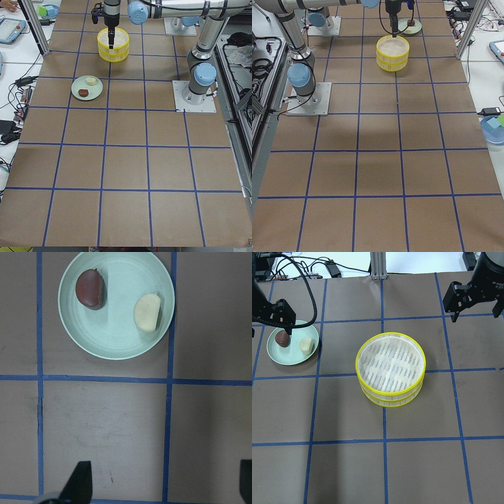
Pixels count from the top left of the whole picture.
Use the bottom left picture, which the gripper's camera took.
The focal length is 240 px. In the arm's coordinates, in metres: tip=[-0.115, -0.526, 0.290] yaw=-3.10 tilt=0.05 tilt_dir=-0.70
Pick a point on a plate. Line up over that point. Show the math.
Plate: at (113, 341)
Going straight down, the gripper lands at: (157, 398)
Gap right in the image ≈ -0.080 m
Gap up in the image ≈ 0.104 m
Image right, in the arm's axes = (cos(yaw), sin(yaw)) = (cos(-3.10), sin(-3.10)) = (-0.999, -0.042)
Image up, in the arm's axes = (-sin(yaw), cos(yaw)) = (0.042, -0.999)
Move = gap right * image right + gap up * image up = -0.080 * (-0.999, -0.042) + 0.104 * (0.042, -0.999) = (0.084, -0.101) m
New position = tip + move = (-0.115, -0.526) + (0.084, -0.101) = (-0.031, -0.627) m
Distance to move = sqrt(0.084^2 + (-0.101)^2) = 0.131 m
Lined up already (within 0.02 m)? 0.131 >= 0.02, so no
